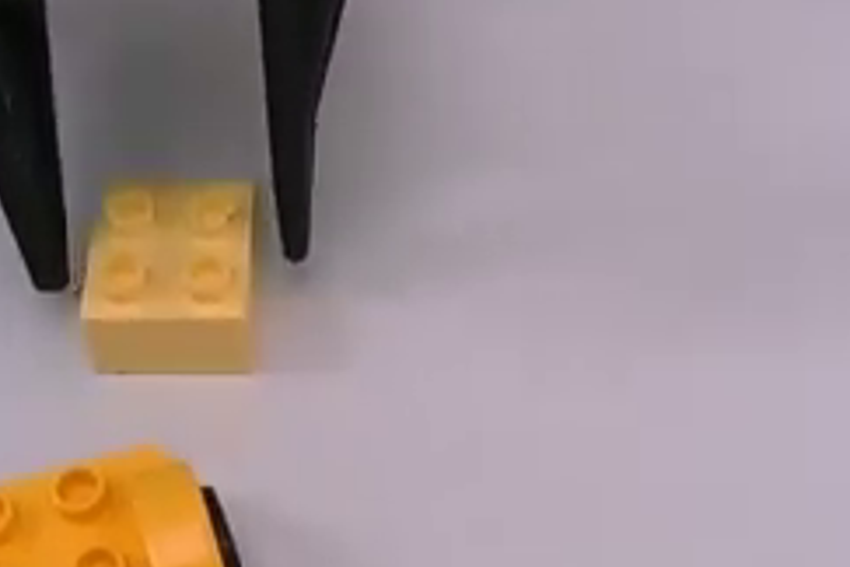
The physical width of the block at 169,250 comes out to 3cm.
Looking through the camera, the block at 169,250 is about 27cm away.
